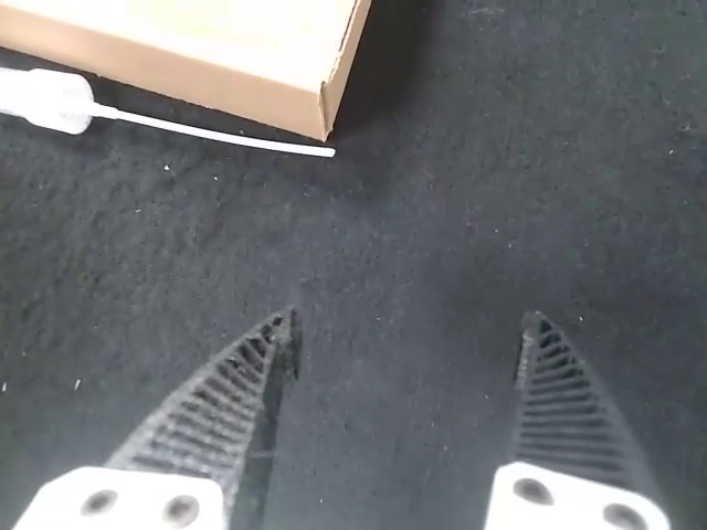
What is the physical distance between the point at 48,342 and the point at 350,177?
0.14 metres

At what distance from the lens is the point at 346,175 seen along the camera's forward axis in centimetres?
20.7

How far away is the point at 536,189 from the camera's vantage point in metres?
0.20

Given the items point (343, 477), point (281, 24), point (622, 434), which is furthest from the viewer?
point (343, 477)

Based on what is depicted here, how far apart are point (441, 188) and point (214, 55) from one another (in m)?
0.10

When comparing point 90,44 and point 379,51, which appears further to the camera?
point 379,51

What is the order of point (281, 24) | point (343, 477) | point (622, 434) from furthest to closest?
1. point (343, 477)
2. point (281, 24)
3. point (622, 434)

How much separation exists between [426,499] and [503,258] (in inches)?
3.92

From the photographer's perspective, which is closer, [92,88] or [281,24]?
[281,24]

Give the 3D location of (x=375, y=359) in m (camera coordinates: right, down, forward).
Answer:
(0.011, 0.040, 0.201)

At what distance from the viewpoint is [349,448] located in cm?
19.9

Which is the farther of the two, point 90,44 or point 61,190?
point 61,190

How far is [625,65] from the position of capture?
0.21 m

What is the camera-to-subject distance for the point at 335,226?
0.675 ft

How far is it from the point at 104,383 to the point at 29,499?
55 mm

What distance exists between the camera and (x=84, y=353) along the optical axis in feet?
0.68

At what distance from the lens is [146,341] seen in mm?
205

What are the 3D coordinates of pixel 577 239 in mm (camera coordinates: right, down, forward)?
(92, -9, 202)

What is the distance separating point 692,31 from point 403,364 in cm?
18.3

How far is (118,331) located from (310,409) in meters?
0.09

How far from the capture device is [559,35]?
20.9cm

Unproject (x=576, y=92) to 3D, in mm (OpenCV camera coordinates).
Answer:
(93, -69, 207)

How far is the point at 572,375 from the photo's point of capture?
10.3cm
